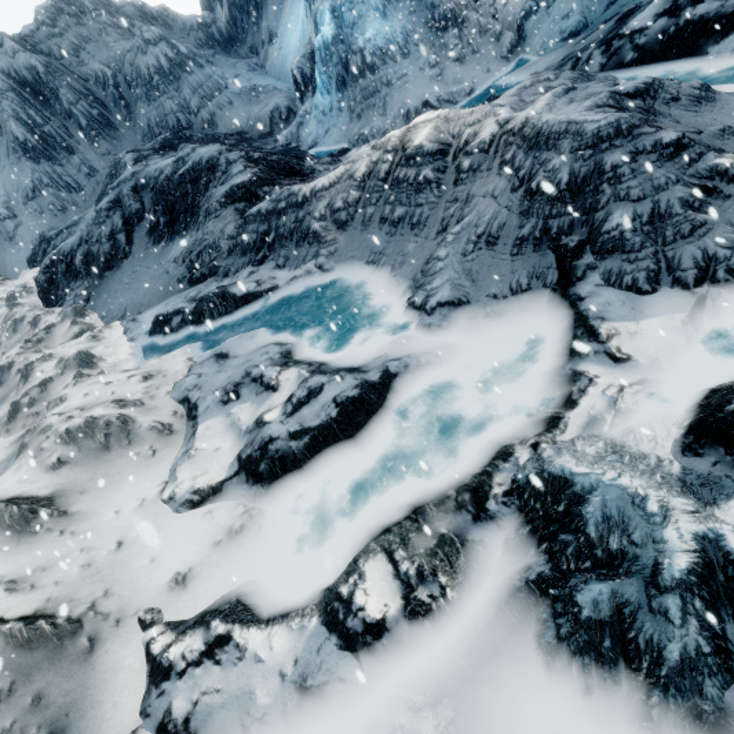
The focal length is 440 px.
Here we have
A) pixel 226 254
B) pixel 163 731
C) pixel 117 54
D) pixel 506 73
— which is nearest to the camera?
pixel 163 731

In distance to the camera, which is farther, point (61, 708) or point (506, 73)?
point (506, 73)

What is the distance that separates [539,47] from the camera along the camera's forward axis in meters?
16.2

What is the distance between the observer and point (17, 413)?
404 inches

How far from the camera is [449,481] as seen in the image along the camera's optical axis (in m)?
5.04

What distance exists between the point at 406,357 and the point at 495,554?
11.0 feet

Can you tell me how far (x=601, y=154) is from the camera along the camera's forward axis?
6.51m

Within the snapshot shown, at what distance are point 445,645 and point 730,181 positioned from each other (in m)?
6.79

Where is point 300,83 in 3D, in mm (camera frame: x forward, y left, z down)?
(24576, 3489, -15223)

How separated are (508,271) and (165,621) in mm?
6721

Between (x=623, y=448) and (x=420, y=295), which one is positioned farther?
(x=420, y=295)

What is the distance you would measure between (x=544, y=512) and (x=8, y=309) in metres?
22.6

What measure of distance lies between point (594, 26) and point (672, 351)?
1568cm

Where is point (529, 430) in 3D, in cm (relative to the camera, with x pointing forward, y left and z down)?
(499, -189, 74)

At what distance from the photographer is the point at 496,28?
17232 mm

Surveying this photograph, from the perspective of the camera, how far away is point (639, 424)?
4.52m

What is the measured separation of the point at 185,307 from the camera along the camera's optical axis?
12.2m

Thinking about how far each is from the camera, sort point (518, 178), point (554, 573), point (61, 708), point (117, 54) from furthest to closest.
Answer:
point (117, 54)
point (518, 178)
point (61, 708)
point (554, 573)

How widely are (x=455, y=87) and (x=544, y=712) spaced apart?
1838 cm

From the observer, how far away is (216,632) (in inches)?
177

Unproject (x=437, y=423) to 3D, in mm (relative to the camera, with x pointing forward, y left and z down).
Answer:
(5986, -977, 787)

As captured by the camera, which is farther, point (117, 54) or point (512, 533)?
point (117, 54)

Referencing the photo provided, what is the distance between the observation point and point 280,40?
31860 millimetres
